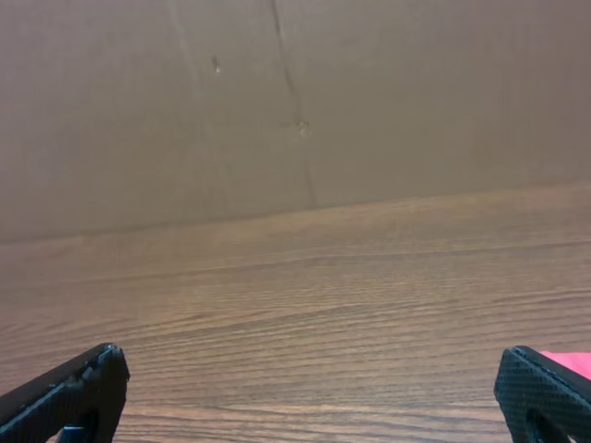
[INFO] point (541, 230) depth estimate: 45.7 cm
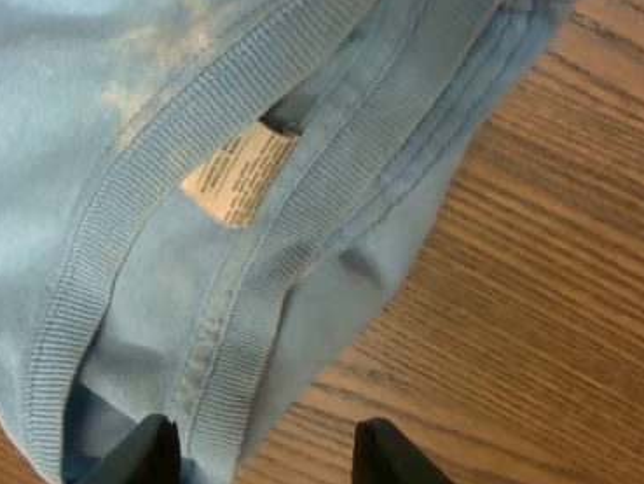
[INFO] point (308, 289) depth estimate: 15.6 cm
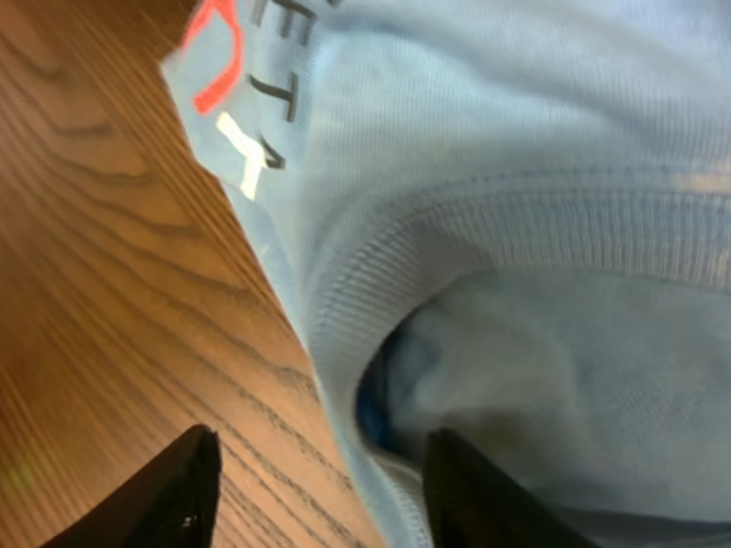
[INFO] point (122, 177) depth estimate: 19.4 cm
